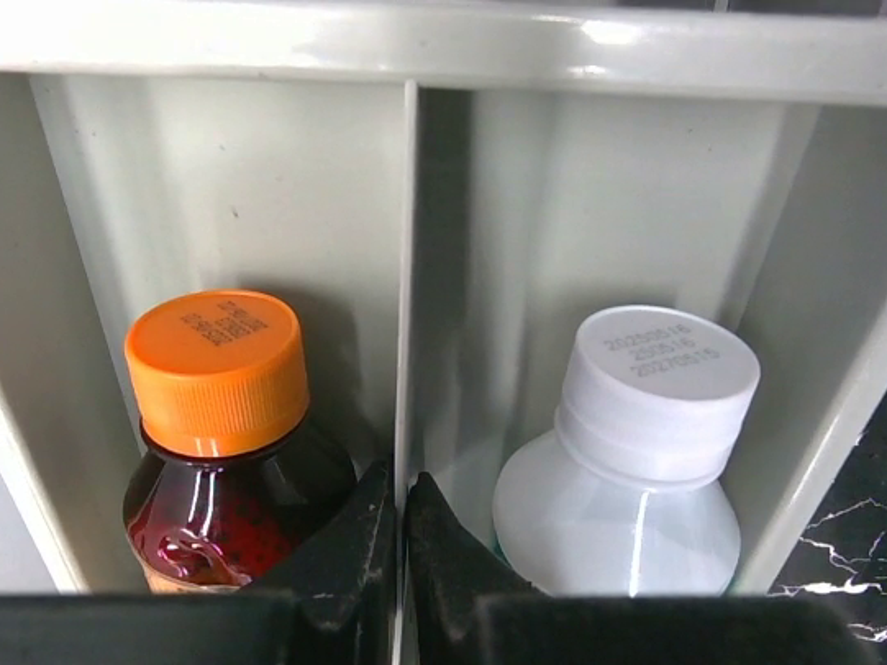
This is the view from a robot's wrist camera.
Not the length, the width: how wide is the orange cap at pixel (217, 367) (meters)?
around 0.03 m

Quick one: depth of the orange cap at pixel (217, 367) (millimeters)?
around 116 mm

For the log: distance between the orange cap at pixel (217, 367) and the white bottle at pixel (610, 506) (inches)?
around 3 in

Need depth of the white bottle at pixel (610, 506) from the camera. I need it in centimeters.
around 12 cm

